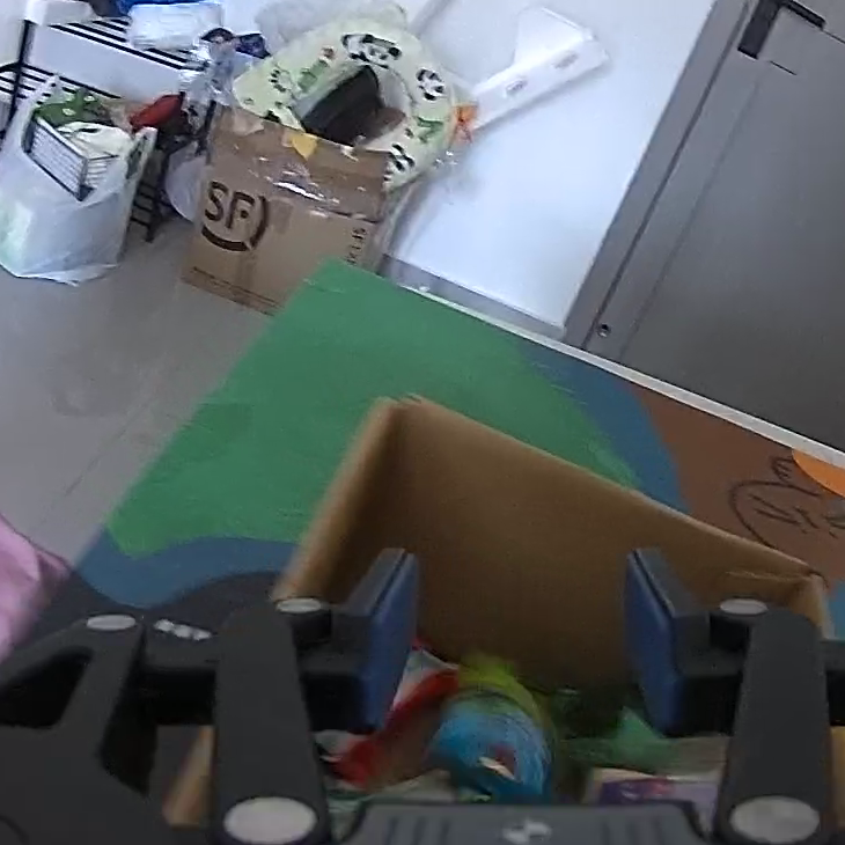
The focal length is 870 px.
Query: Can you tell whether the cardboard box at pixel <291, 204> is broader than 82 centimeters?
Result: No
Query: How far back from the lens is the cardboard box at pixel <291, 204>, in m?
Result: 1.652 meters or so.
